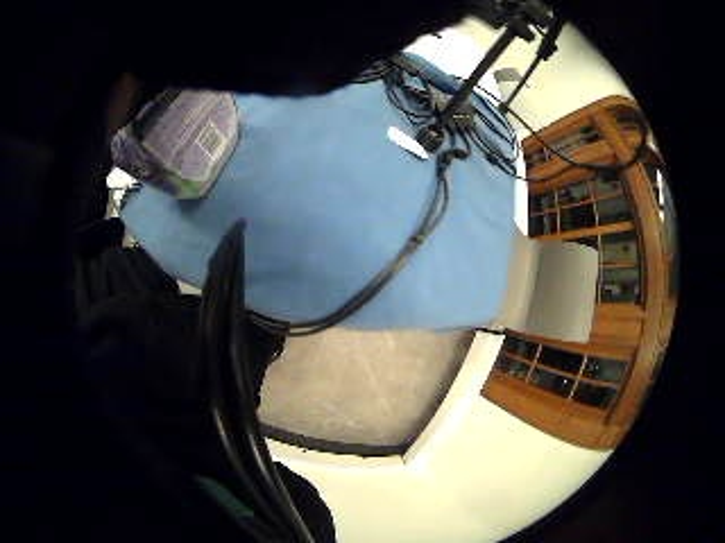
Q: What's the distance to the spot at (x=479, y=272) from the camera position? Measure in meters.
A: Around 0.213 m
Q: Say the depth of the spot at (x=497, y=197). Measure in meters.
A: Around 0.238 m
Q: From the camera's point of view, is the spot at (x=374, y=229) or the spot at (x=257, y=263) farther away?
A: The spot at (x=374, y=229)
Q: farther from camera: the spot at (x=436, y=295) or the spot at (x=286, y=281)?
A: The spot at (x=436, y=295)
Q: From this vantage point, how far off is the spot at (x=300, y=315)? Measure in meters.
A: Around 0.157 m
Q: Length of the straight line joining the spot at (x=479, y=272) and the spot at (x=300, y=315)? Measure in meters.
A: Around 0.226 m
